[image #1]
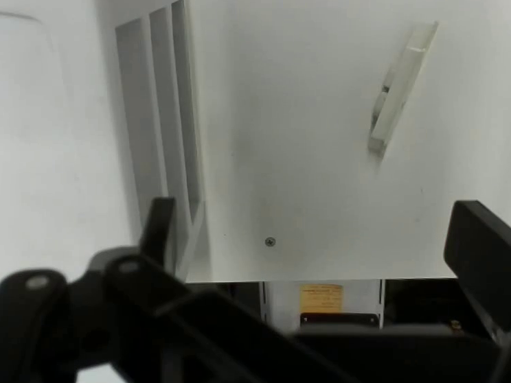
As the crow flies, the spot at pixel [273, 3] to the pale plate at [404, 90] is 10.7 cm.
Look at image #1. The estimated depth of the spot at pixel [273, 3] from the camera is 32.6 cm.
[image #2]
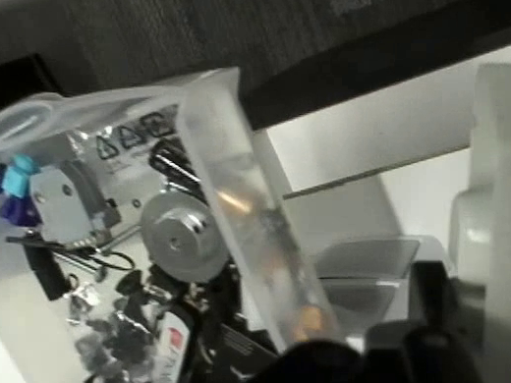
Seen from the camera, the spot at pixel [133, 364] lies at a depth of 36.4 cm.
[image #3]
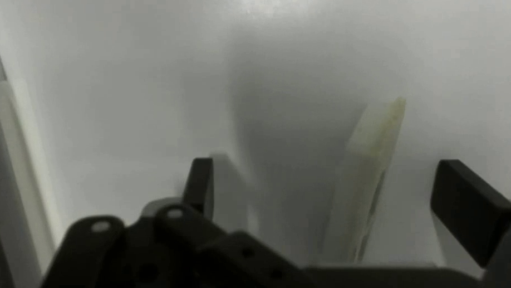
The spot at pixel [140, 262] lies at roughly 11.1 cm from the camera.
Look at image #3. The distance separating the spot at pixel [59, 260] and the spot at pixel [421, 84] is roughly 13.2 cm.
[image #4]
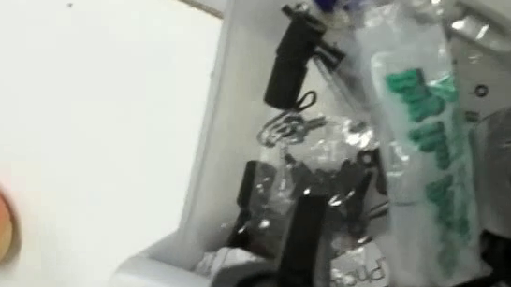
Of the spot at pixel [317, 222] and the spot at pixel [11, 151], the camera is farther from the spot at pixel [11, 151].
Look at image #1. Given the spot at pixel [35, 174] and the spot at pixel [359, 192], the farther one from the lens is the spot at pixel [359, 192].
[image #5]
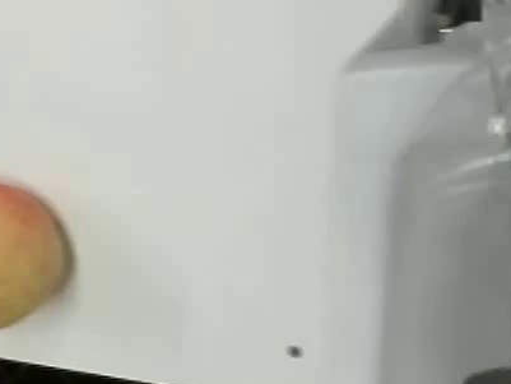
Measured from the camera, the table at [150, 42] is 45.5 cm away.
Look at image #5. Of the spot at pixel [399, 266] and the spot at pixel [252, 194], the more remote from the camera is the spot at pixel [252, 194].
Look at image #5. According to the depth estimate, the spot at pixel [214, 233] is 48.6 cm from the camera.
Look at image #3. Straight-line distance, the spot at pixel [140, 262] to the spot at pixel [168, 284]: 1.1 cm.
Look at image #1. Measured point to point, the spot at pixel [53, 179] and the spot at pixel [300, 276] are 26.1 cm apart.
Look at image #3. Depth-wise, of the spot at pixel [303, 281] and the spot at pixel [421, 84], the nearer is the spot at pixel [303, 281].
